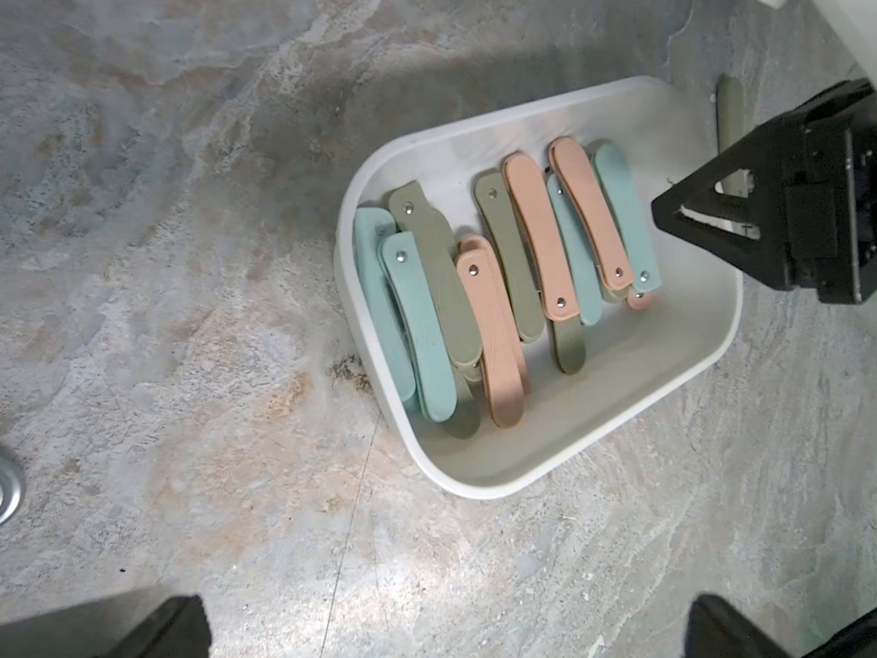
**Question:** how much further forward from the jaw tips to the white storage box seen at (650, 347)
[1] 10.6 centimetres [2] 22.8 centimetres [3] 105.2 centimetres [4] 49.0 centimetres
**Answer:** [2] 22.8 centimetres

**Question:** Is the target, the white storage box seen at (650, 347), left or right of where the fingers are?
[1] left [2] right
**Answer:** [2] right

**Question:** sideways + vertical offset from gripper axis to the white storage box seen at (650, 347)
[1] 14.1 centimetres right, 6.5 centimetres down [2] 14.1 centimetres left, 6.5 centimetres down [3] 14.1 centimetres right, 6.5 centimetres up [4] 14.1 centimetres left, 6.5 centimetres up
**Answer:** [1] 14.1 centimetres right, 6.5 centimetres down

